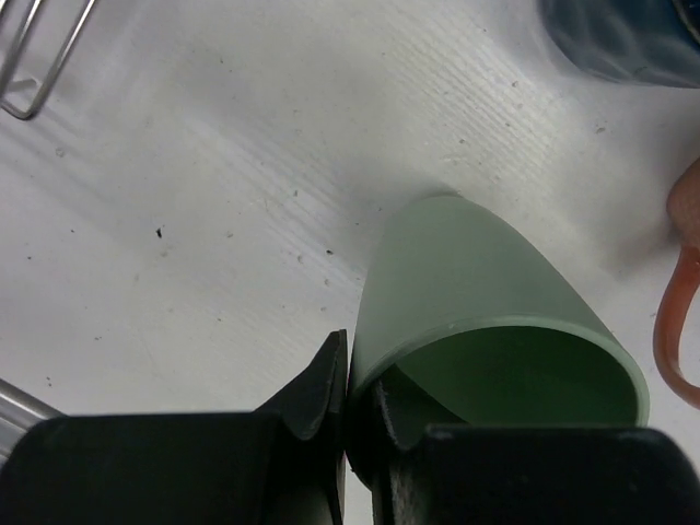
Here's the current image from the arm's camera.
[request] Which has the larger distance to the camera, the point at (232, 93) or the point at (328, 277)? Reply in plain English.
[reply] Ranking the point at (232, 93) and the point at (328, 277) by depth, the farther comes out as the point at (328, 277).
[request] How far away does the point at (386, 174) sit from the point where this was shot? Reply in plain English.
[reply] The point at (386, 174) lies at roughly 19.9 cm from the camera.
[request] How far is the point at (514, 89) from me, looking through this camera? Reply in plain English.
[reply] The point at (514, 89) has a depth from the camera of 18.2 cm.
[request] Find the distance between the point at (325, 152) and the camera. Reply in plain English.
[reply] From the viewpoint of this photo, the point at (325, 152) is 19.6 cm away.
